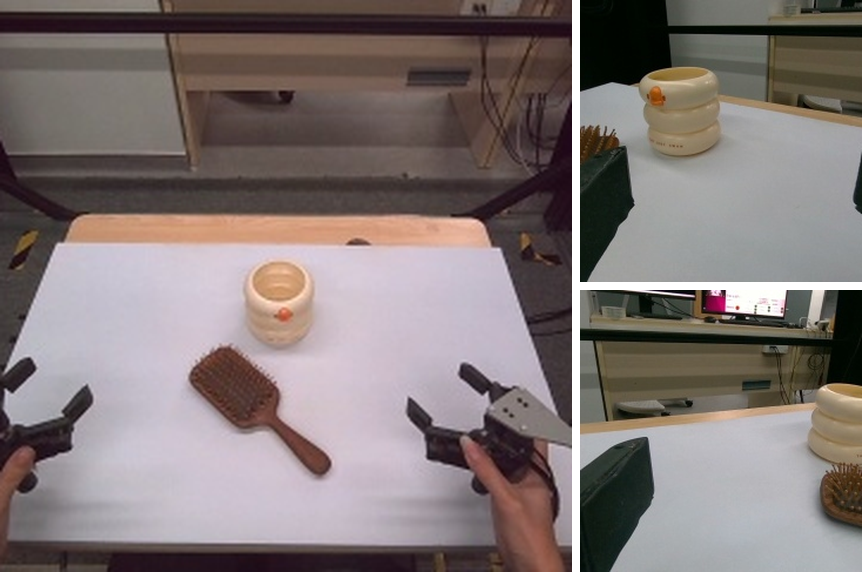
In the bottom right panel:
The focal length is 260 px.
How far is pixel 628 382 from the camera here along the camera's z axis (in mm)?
1416

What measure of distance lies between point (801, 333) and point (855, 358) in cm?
40.3

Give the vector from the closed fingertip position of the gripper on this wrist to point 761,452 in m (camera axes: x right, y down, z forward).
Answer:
(0.040, 0.026, 0.268)

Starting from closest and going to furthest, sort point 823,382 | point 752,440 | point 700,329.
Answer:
point 752,440, point 700,329, point 823,382

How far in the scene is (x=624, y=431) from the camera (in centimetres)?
42.3

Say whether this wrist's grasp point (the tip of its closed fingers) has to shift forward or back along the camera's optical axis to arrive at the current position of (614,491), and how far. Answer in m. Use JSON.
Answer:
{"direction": "back", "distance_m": 0.041}

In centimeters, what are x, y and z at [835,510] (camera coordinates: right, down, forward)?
(11.4, 7.9, 24.3)

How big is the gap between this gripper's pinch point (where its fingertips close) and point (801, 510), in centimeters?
18.5

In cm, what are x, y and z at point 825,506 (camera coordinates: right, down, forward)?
(10.7, 7.8, 25.4)

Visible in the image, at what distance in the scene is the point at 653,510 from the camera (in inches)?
10.29

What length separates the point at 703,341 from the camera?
114.4 centimetres

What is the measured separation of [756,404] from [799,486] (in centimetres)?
179.3

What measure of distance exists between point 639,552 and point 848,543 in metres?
0.186

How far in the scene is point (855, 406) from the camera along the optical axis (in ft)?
1.019

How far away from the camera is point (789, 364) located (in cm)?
171.0

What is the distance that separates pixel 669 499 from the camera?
277 millimetres

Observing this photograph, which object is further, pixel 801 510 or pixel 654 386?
pixel 654 386

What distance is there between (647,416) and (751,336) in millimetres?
1237

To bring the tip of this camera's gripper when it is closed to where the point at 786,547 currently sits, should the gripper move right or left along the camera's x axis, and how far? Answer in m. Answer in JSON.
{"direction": "right", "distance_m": 0.037}

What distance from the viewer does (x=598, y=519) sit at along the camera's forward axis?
0.208 feet

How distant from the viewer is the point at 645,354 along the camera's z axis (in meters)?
1.377

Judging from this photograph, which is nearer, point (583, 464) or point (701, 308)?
point (583, 464)

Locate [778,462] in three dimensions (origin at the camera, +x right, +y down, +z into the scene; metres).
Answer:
(0.083, 0.044, 0.355)

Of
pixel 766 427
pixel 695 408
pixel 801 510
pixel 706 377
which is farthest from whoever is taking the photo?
pixel 695 408

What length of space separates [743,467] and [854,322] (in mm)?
1464

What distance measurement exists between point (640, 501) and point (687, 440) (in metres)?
0.323
